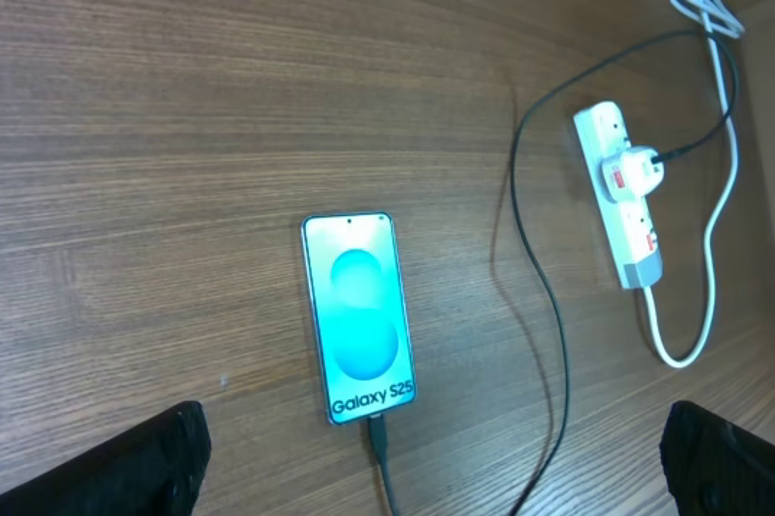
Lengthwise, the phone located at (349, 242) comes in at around 14.2 cm.
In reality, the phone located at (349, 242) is 6.8 cm wide.
